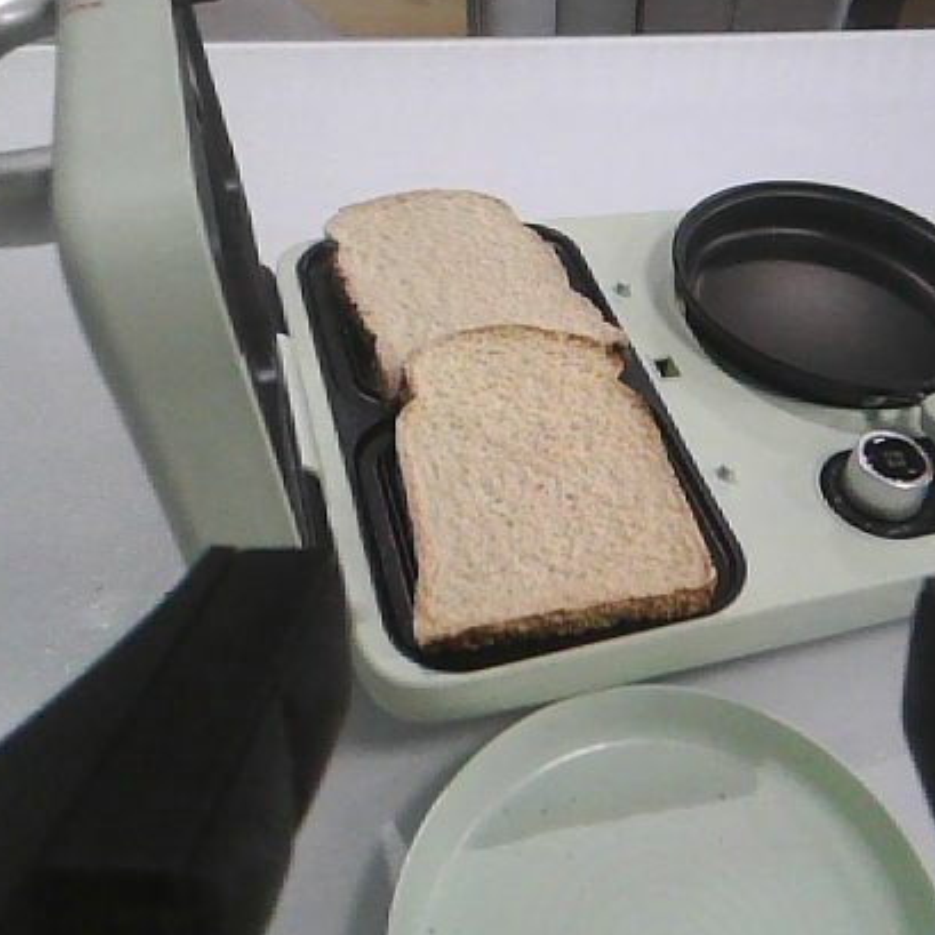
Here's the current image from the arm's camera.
How broad is the bread at (547, 504)? Reply in plain English.
Answer: Close to 101 mm.
What's the depth to the bread at (547, 504)? Reply in plain English.
Answer: Roughly 415 mm from the viewpoint.
